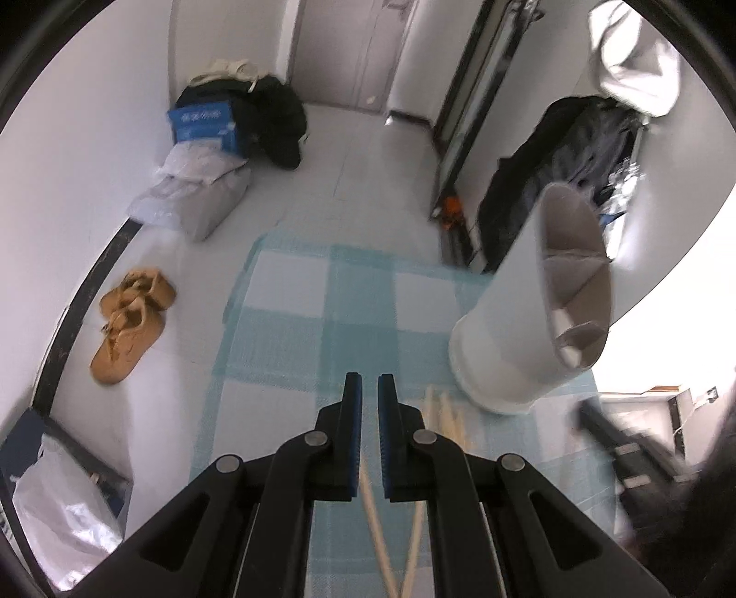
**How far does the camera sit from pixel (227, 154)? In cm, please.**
87.5 centimeters

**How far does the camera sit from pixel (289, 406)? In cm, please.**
20.2 centimeters

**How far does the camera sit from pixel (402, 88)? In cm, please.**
173.1 centimeters

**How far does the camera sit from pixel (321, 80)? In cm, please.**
170.1 centimeters

